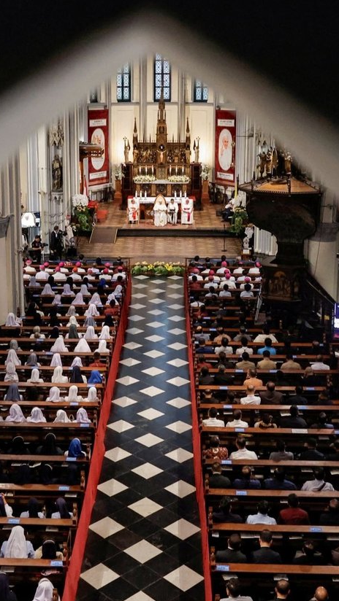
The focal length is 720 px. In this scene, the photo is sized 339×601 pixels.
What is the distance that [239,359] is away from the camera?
14278 millimetres

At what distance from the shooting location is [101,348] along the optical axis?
48.2ft

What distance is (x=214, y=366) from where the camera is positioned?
1445 cm

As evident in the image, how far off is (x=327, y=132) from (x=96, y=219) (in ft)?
102

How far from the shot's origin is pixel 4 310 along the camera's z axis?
17787mm

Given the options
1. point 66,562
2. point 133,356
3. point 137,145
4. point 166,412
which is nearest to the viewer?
point 66,562

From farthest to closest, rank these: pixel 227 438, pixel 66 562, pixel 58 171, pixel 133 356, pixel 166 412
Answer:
pixel 58 171 > pixel 133 356 > pixel 166 412 > pixel 227 438 > pixel 66 562

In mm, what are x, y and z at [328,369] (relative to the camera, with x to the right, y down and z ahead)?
(3027, 1316, 13640)

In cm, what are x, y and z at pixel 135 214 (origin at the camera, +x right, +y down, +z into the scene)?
(-150, -378, 3158)

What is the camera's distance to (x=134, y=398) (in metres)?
14.3

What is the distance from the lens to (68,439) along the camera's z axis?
11.1 meters

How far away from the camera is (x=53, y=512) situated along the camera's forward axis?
894 cm

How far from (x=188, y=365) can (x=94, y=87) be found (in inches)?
589

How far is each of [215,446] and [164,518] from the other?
52.3 inches

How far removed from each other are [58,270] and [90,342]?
20.3 feet

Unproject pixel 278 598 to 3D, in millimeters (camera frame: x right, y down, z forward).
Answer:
(1034, 2827, 6768)

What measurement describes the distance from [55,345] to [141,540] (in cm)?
590

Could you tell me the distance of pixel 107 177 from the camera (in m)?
36.6

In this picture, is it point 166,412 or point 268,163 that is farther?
point 268,163

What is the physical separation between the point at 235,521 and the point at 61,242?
18653 mm

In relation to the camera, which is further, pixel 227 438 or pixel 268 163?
pixel 268 163

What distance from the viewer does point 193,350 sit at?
585 inches
